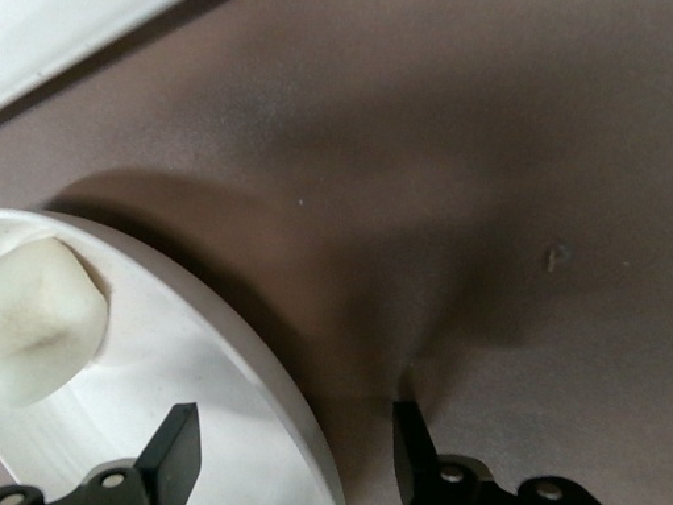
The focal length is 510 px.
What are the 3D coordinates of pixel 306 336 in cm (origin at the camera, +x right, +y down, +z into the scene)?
(-1.0, 2.6, 16.0)

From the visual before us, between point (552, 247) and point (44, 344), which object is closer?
point (552, 247)

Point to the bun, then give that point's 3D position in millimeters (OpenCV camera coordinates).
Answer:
(23, 322), at (-114, 25, 183)

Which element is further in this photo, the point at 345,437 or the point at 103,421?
the point at 103,421

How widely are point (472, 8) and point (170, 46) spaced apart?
80mm

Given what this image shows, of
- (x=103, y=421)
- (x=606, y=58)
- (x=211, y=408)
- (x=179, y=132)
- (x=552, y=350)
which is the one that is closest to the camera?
(x=606, y=58)

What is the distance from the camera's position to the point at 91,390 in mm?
234

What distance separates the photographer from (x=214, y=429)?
0.20 meters

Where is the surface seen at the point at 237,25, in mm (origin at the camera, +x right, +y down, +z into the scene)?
(-24, -56, 124)

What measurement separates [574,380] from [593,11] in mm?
83

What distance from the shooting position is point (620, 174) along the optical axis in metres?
0.10

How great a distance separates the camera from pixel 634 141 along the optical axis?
9.8cm

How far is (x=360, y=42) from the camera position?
113 millimetres

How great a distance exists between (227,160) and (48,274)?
9.1cm

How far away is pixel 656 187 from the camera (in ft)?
0.33

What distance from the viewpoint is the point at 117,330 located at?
202 millimetres

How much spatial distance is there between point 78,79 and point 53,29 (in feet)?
0.05

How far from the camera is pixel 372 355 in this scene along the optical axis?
0.495ft
